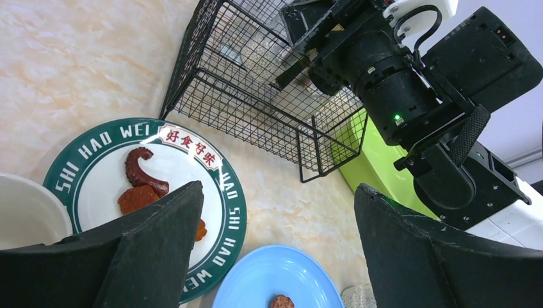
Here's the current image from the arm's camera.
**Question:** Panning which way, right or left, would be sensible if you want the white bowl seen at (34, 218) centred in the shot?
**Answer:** left

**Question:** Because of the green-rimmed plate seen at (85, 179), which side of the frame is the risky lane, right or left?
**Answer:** left

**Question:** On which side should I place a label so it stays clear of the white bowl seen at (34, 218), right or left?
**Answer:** right

